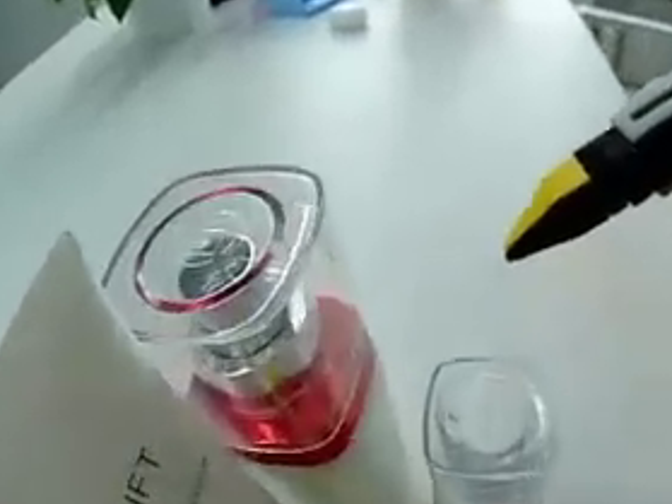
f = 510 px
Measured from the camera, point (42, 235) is 42 centimetres away.
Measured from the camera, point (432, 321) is 26 centimetres away.
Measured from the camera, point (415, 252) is 30 centimetres away.
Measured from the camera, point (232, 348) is 8 centimetres away.
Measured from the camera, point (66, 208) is 44 centimetres away.
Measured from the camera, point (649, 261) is 26 centimetres away.
